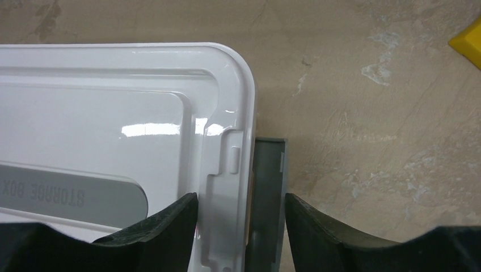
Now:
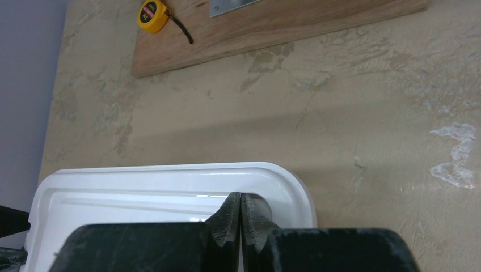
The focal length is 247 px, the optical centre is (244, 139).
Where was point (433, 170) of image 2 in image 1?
[363, 70]
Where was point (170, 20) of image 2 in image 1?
out of view
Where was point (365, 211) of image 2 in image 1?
[304, 103]
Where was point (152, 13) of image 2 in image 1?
out of view
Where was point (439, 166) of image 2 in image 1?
[368, 67]
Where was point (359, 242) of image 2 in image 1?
on the gripper
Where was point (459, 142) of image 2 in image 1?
[387, 48]
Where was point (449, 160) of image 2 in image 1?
[377, 62]
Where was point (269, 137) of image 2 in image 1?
[225, 31]
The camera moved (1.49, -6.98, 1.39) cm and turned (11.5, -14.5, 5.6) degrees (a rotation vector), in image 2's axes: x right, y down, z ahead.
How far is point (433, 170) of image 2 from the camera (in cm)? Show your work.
Match in image 1: (363, 70)
Lens distortion: small
Corrected for the turn = (363, 70) rotated by (-11.5, 14.5, -5.6) degrees = (439, 99)
Disparity in y = 99 - 170 = -71 px
Pixels from centre = 99 - 139 = -40 px
Depth = (focal length · move down - pixels from centre · move ahead) / disparity = (247 · (-6.98) - (-40) · 1.39) / (-71) = (-1724.06 - (-55.6)) / (-71) = -1668.46 / (-71) = 23.5 cm
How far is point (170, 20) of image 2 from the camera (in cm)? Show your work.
Match in image 1: out of view, so can't triangulate
Depth ≈ 41.7 cm
